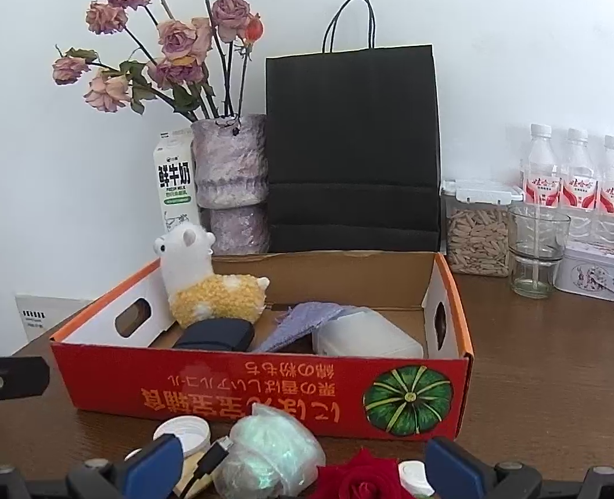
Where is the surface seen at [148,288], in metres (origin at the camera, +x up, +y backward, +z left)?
(-0.039, -0.463, 0.178)

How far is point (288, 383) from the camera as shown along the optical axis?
10.77 inches

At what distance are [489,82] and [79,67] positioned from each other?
0.664 m

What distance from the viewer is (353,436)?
0.921 ft

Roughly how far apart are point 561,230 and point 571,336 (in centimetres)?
15.2

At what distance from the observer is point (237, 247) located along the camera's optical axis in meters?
0.714

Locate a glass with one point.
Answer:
(537, 249)

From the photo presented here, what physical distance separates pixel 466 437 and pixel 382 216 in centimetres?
38.2

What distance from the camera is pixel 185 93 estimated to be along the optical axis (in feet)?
2.156

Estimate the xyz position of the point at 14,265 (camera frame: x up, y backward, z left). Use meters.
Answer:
(-0.004, -1.130, 0.909)

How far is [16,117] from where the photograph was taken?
0.956m

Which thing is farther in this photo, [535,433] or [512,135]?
[512,135]

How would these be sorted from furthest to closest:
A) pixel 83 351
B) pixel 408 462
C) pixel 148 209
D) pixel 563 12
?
pixel 148 209
pixel 563 12
pixel 83 351
pixel 408 462

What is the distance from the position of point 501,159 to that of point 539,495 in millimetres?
647

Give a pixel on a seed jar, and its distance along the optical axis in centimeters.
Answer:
[476, 232], 57.3 centimeters

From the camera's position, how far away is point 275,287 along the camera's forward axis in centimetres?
50.3

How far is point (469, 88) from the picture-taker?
617mm

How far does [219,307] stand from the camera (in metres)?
0.443

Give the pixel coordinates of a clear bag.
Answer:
[270,453]

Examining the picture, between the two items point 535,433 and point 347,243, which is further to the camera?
point 347,243
